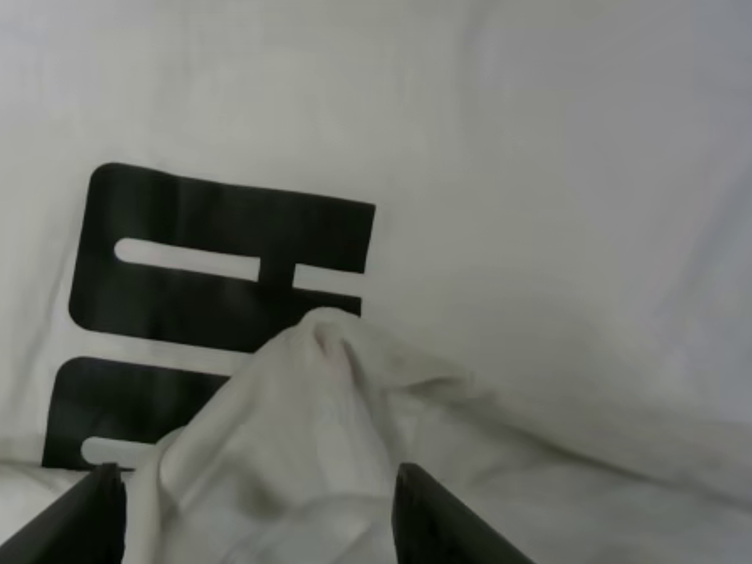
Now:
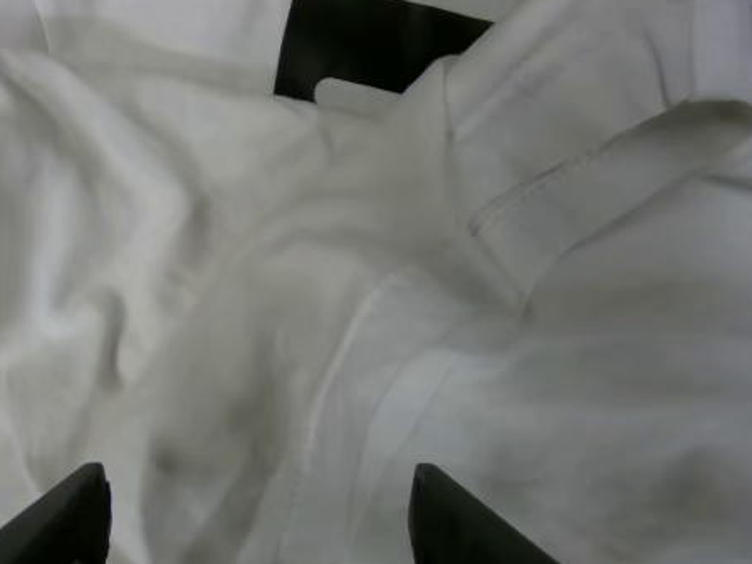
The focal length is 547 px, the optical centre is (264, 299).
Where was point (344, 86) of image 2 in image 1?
[105, 443]
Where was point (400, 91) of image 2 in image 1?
[157, 442]
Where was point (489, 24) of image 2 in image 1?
[226, 378]
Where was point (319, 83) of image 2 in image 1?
[85, 441]
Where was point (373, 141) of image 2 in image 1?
[128, 501]
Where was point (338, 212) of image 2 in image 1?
out of view
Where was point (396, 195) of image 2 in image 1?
[151, 552]
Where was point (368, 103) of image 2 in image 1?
[130, 456]
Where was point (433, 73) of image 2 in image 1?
[166, 444]
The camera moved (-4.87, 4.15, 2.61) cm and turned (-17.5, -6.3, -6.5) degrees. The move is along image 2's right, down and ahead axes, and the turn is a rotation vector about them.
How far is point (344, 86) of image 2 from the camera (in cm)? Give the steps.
Match in image 1: (105, 443)
Lens distortion: small
Corrected for the turn = (105, 443) rotated by (17.5, 6.3, 6.5) degrees = (167, 257)
Parallax in x = 167 - 344 = -177 px
Pixels from centre = 167 - 264 = -97 px
Depth = (focal length · move right - pixels from centre · move ahead) / parallax = (547 · (-4.87) - (-97) · 2.61) / (-177) = (-2663.89 - (-253.17)) / (-177) = -2410.72 / (-177) = 13.6 cm
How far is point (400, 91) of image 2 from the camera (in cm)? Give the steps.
Match in image 1: (157, 442)
Lens distortion: small
Corrected for the turn = (157, 442) rotated by (17.5, 6.3, 6.5) degrees = (215, 262)
Parallax in x = 215 - 400 = -185 px
Pixels from centre = 215 - 264 = -49 px
Depth = (focal length · move right - pixels from centre · move ahead) / parallax = (547 · (-4.87) - (-49) · 2.61) / (-185) = (-2663.89 - (-127.89)) / (-185) = -2536 / (-185) = 13.7 cm
